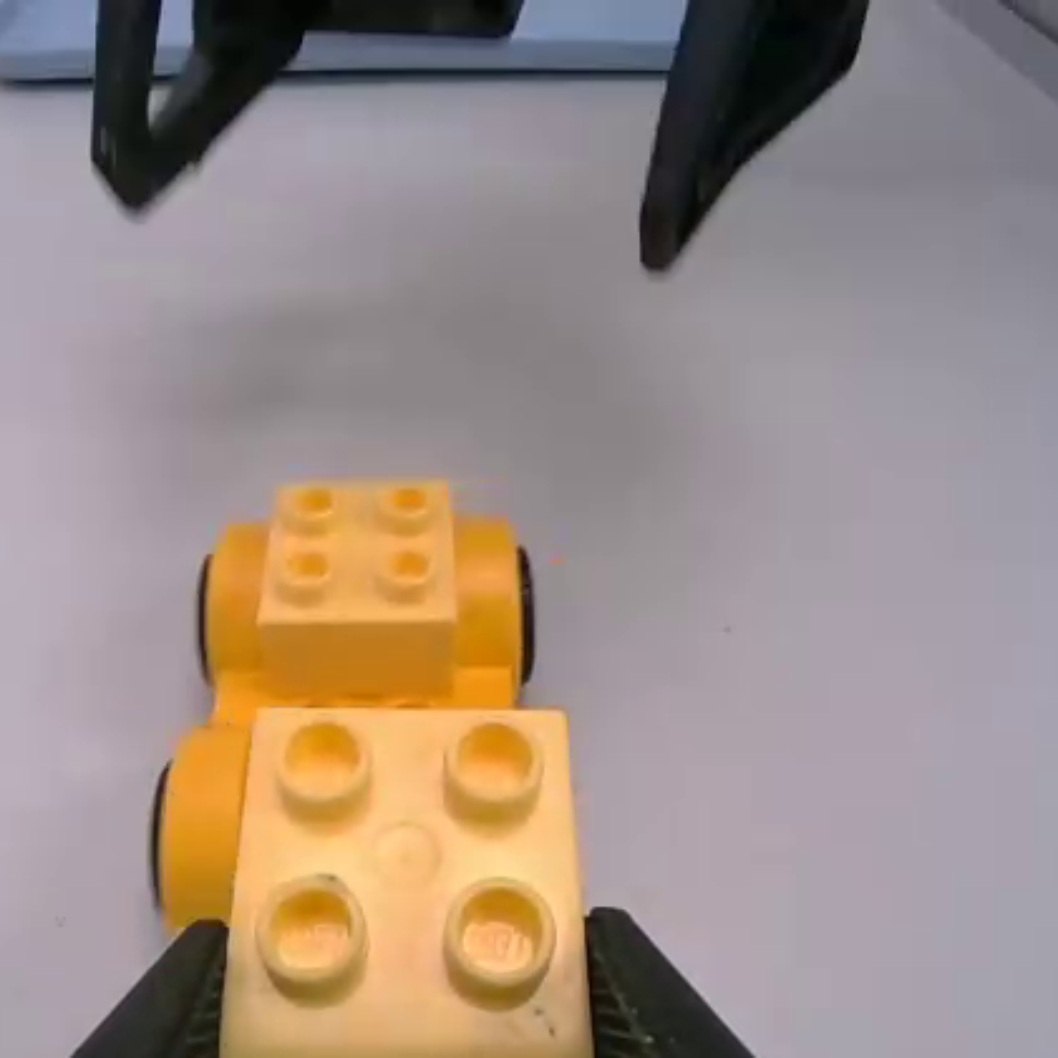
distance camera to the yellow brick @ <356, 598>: 6 inches
